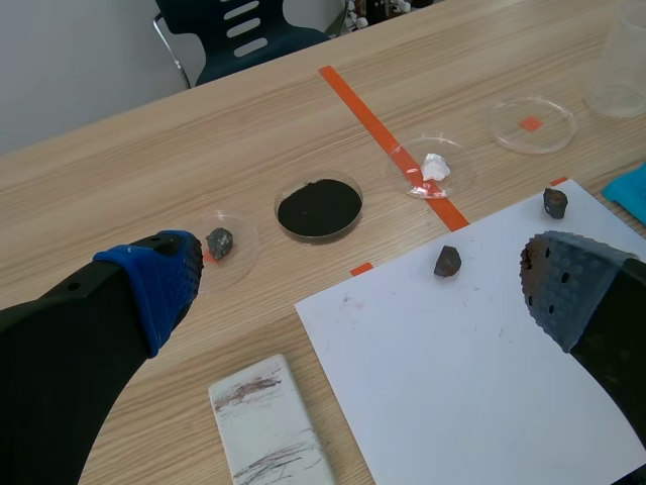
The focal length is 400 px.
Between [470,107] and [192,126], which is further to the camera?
[192,126]

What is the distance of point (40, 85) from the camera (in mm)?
1068

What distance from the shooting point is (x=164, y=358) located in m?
0.330

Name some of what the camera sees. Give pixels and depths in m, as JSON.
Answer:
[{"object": "white sheet", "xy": [475, 363], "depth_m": 0.298}]

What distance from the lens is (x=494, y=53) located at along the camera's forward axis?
527 millimetres

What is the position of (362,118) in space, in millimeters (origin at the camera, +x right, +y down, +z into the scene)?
(44, -159, 481)

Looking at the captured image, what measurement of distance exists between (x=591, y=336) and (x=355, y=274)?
27.2 centimetres

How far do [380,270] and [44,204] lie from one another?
0.400 meters

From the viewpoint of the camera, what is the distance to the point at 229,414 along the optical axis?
284 millimetres

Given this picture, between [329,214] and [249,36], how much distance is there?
1004mm

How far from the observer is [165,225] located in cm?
41.9

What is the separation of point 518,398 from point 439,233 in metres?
0.154

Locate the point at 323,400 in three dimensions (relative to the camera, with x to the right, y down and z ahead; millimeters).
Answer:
(-2, 112, 295)

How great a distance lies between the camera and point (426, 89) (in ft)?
1.636

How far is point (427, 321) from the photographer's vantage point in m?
0.321

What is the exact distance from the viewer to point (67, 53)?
1055 mm

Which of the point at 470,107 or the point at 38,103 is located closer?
the point at 470,107
